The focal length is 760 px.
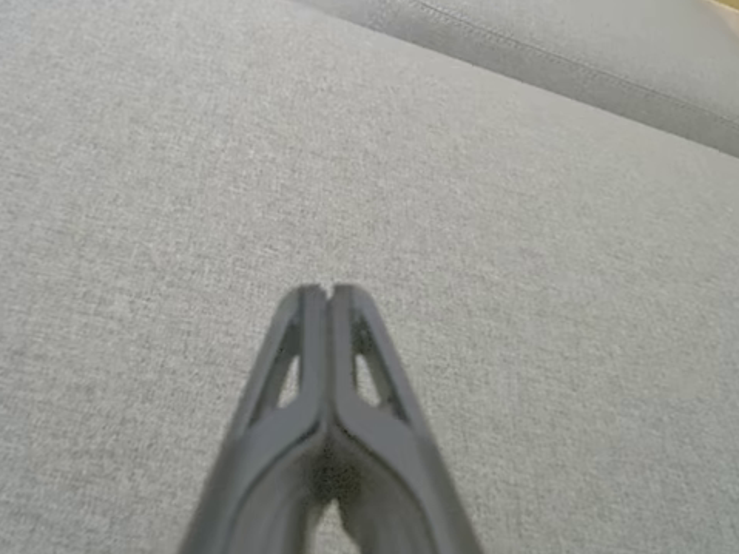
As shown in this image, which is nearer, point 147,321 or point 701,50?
point 147,321

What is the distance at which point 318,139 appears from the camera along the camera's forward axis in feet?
1.058

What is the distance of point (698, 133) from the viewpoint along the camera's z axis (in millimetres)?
761

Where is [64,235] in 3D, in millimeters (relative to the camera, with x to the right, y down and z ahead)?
(-97, -13, 233)

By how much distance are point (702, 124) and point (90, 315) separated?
695 mm

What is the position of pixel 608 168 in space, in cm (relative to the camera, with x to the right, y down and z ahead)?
(12.8, -5.9, 41.2)

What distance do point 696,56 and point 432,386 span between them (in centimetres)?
69.9

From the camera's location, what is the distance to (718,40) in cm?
89.7

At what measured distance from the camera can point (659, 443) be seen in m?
0.267

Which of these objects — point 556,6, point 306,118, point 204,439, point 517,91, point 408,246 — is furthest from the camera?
point 556,6

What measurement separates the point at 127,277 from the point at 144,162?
0.058m

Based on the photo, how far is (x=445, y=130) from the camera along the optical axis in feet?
1.231

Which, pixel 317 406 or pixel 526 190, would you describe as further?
pixel 526 190

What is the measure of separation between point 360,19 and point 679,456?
1.798 ft

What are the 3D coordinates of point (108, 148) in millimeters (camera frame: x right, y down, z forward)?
(-96, -47, 270)

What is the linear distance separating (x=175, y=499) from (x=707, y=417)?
197 mm

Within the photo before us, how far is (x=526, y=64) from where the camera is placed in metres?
0.698

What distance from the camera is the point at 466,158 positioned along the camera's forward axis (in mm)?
361

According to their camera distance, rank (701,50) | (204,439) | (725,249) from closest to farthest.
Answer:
1. (204,439)
2. (725,249)
3. (701,50)

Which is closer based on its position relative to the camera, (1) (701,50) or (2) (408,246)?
(2) (408,246)

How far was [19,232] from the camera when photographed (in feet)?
0.746

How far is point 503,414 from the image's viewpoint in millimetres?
250

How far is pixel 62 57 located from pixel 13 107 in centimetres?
4.5
